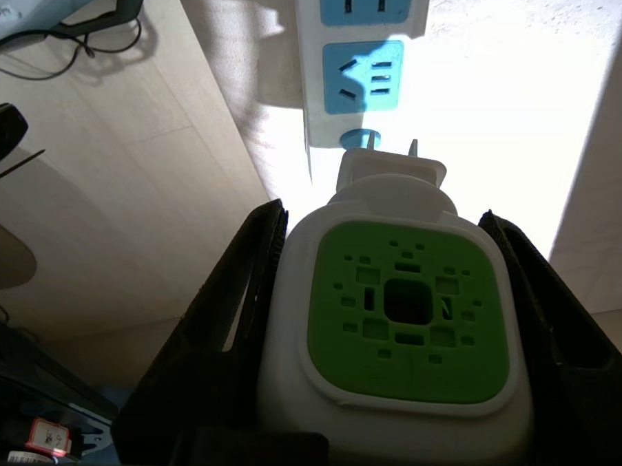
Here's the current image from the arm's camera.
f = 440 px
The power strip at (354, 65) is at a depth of 23.0 cm.
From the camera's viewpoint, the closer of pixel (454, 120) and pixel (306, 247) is pixel (306, 247).
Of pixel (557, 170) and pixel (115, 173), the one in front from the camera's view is pixel (557, 170).
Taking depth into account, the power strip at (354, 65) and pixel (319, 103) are 2.8 cm apart.
